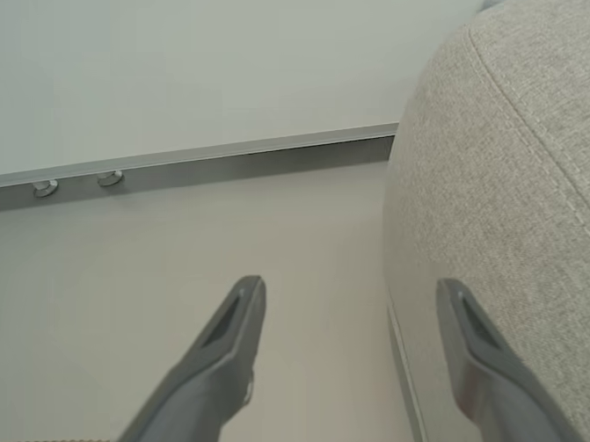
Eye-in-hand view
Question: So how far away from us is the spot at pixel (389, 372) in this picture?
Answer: About 16.9 inches.

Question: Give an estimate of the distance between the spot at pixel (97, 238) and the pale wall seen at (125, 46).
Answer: About 10.6 inches.

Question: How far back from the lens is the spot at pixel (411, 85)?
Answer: About 22.1 inches.

